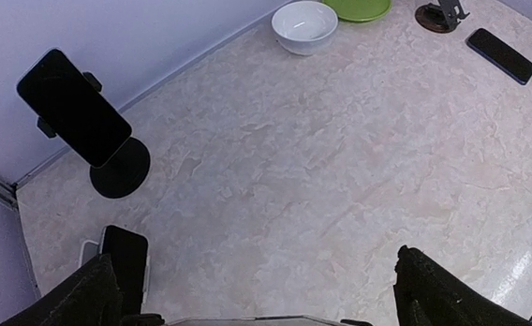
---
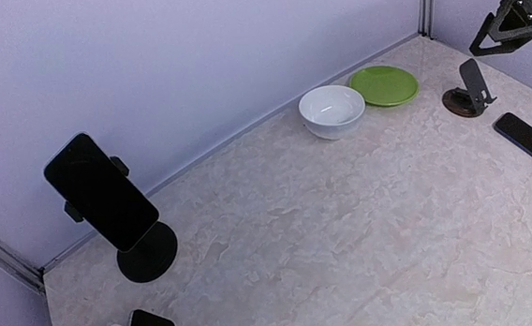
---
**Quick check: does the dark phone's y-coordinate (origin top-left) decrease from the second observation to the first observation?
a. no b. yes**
b

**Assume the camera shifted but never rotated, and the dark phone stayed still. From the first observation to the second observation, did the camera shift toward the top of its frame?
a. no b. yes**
b

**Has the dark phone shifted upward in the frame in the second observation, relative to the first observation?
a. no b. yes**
a

